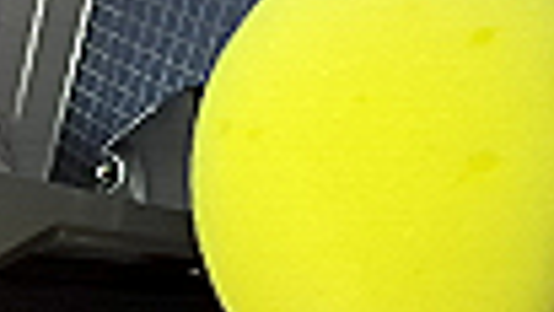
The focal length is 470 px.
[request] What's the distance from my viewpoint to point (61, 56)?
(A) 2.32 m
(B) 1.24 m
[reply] (B) 1.24 m
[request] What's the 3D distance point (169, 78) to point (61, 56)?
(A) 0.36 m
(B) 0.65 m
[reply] (A) 0.36 m
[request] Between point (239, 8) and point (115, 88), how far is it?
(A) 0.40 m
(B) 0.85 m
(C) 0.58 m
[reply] (A) 0.40 m
